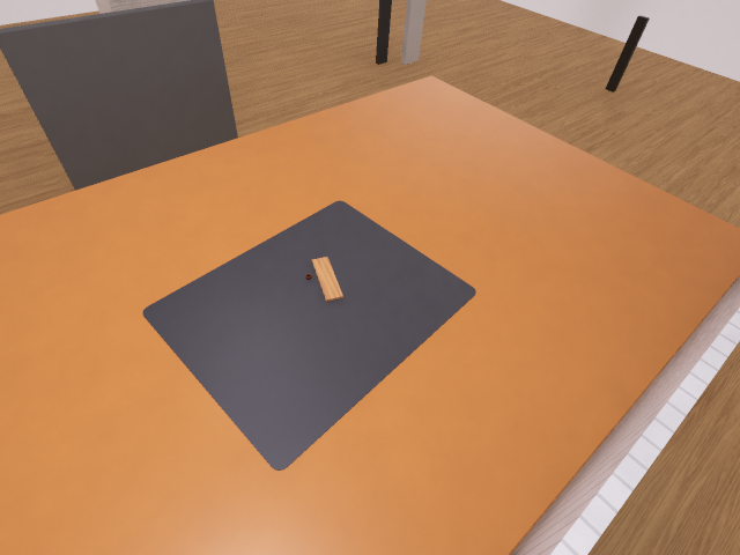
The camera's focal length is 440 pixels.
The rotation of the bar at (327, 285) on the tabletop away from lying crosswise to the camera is 71°.
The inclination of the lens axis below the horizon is 47°.
